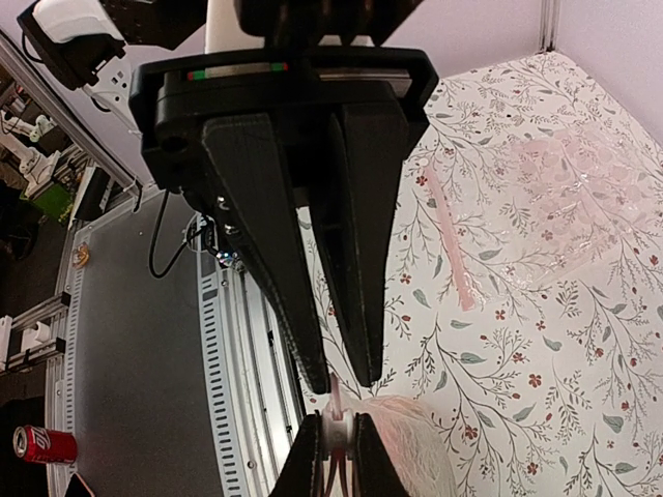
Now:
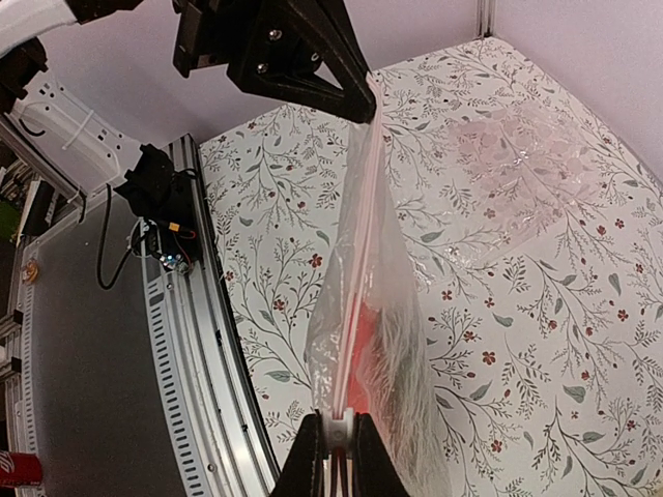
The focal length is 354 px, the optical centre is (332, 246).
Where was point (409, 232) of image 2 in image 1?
[468, 248]
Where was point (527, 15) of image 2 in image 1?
[591, 31]
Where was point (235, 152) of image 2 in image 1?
hidden
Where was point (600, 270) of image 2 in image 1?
[649, 301]
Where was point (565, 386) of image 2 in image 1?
[604, 415]
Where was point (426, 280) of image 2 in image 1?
[481, 298]
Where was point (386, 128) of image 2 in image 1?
[449, 141]
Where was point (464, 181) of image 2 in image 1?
[524, 201]
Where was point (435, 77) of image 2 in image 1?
[499, 90]
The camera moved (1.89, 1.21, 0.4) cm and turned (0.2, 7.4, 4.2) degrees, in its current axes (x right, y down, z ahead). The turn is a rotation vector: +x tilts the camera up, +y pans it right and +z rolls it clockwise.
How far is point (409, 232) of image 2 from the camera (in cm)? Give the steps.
In image 1: (468, 248)
Lens distortion: too large to triangulate
Depth by eye ≈ 46.8 cm
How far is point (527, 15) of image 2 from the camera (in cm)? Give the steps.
In image 1: (591, 31)
Lens distortion: too large to triangulate
Depth by eye ≈ 54.8 cm
